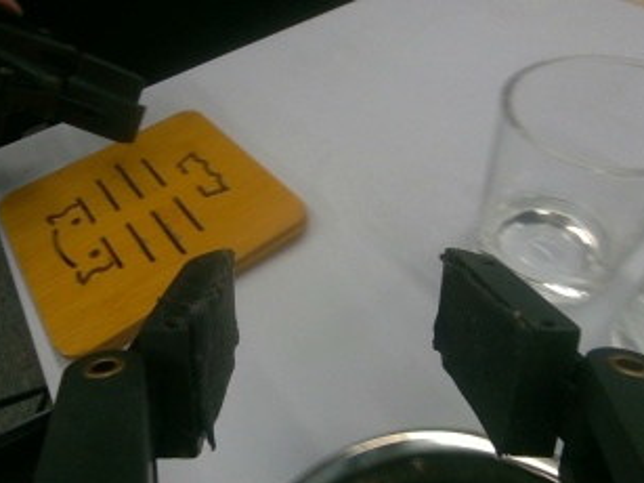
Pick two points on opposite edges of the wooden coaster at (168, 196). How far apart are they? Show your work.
True size ≈ 14.1 cm
Edges: (29, 286), (266, 174)
Size in the image = √((266 − 29)² + (286 − 174)²) = 262 px
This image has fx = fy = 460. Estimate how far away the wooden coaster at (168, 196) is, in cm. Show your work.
Depth = focal length × true size ÷ size in the image = 460 × 14.1 ÷ 262 = 24.8 cm
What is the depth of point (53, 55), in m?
0.27
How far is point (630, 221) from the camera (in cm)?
15.7
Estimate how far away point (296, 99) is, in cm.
32.9
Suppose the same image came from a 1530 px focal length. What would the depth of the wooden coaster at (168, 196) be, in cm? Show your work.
Depth = focal length × true size ÷ size in the image = 1530 × 14.1 ÷ 262 = 82.3 cm
